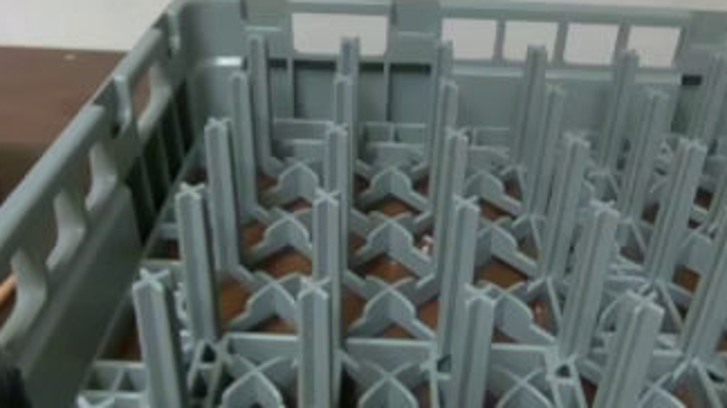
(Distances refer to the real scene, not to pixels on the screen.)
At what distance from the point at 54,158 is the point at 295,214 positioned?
0.14m

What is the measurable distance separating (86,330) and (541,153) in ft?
0.83

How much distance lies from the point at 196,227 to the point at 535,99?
23.2 cm

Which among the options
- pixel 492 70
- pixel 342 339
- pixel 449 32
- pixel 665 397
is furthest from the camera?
pixel 449 32

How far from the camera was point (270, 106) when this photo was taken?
45.1 centimetres

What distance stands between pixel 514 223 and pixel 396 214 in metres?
0.07

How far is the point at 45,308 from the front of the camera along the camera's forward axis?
0.27 meters

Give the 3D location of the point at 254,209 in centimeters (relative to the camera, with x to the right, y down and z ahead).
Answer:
(-6.0, 0.3, 40.8)

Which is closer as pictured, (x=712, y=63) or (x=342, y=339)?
(x=342, y=339)

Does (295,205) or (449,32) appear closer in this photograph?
(295,205)

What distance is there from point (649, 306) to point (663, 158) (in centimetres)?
20.5

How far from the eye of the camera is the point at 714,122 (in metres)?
0.42

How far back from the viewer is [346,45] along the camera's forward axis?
0.42 m

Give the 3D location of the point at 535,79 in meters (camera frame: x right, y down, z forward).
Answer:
(0.103, -0.075, 0.432)

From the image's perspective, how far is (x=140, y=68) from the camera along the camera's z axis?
0.36 m

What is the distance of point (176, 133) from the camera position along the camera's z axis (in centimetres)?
42.1

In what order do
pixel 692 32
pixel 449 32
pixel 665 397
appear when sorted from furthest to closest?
pixel 449 32
pixel 692 32
pixel 665 397

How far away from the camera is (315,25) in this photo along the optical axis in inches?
18.21

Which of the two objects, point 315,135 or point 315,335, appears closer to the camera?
point 315,335

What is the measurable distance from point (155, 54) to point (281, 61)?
0.09 meters

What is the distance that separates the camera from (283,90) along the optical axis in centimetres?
46.5

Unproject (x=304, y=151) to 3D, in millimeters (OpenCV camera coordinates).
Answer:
(-37, -33, 453)

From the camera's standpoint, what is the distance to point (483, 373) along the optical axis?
0.835 ft
